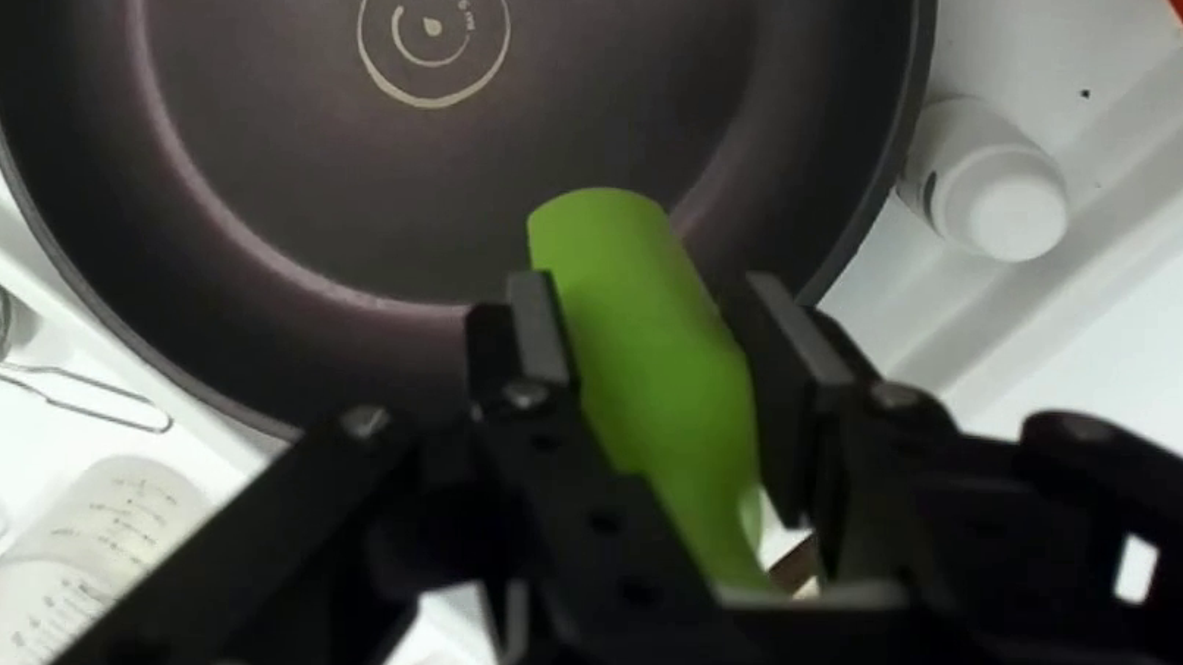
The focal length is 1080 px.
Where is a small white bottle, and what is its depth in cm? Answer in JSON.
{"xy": [991, 195], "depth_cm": 32.5}
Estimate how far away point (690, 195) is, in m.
0.402
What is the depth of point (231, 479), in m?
0.481
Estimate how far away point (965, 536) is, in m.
0.097
